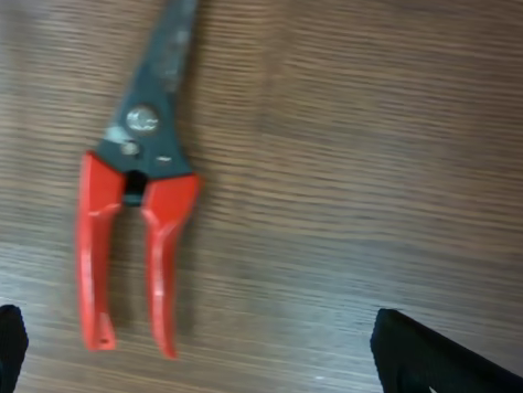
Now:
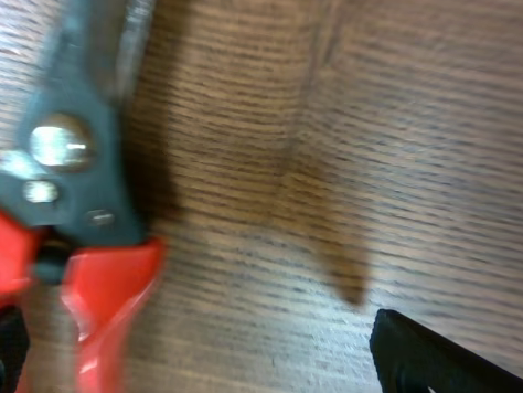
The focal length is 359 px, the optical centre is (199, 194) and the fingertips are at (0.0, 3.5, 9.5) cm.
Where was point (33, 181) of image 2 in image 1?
[125, 143]
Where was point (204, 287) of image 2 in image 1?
[219, 211]
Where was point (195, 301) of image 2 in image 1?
[214, 221]
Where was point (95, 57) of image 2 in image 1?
[159, 72]
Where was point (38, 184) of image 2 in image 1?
[128, 144]
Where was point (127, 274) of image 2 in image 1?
[179, 193]
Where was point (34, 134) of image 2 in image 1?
[129, 114]
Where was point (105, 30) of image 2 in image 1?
[165, 56]
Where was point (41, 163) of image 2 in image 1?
[132, 130]
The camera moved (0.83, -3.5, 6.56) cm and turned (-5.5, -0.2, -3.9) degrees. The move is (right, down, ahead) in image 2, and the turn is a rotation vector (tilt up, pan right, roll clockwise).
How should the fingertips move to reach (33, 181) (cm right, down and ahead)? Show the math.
Match in image 1: (125, 143)
Lens distortion: small
With the camera's turn undone = (125, 143) rotated by (5.5, 0.2, 3.9) degrees = (130, 102)
Parallax in x = 130 - 33 = 97 px
Pixels from centre = 130 - 199 = -69 px
Depth = (focal length * move right - pixels from centre * move ahead) / parallax = (359 * 0.83 - (-69) * 6.56) / 97 = (297.97 - (-452.64)) / 97 = 750.61 / 97 = 7.7 cm
Right of the camera = (x - centre x) * depth / focal length = (33 - 199) * 7.7 / 359 = -3.6 cm
Down from the camera = (y - centre y) * depth / focal length = (181 - 194) * 7.7 / 359 = -0.3 cm
Offset = (right, down, depth) - fingertips = (-3.6, -0.3, 7.7) - (0.0, 3.5, 9.5) = (-3.6, -3.8, -1.8) cm
Between the fingers? no
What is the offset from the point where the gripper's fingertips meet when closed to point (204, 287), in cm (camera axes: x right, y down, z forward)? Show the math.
Match in image 1: (219, 211)
Lens distortion: small
With the camera's turn undone = (219, 211) rotated by (5.5, 0.2, 3.9) degrees = (220, 178)
Parallax in y = 178 - 287 = -109 px
Pixels from centre = 178 - 194 = -16 px
Depth = (focal length * move down - pixels from centre * move ahead) / parallax = (359 * (-3.5) - (-16) * 6.56) / (-109) = (-1256.5 - (-104.96)) / (-109) = -1151.54 / (-109) = 10.6 cm
Right of the camera = (x - centre x) * depth / focal length = (204 - 199) * 10.6 / 359 = 0.1 cm
Down from the camera = (y - centre y) * depth / focal length = (287 - 194) * 10.6 / 359 = 2.7 cm
Offset = (right, down, depth) - fingertips = (0.1, 2.7, 10.6) - (0.0, 3.5, 9.5) = (0.1, -0.8, 1.1) cm
Between the fingers? maybe
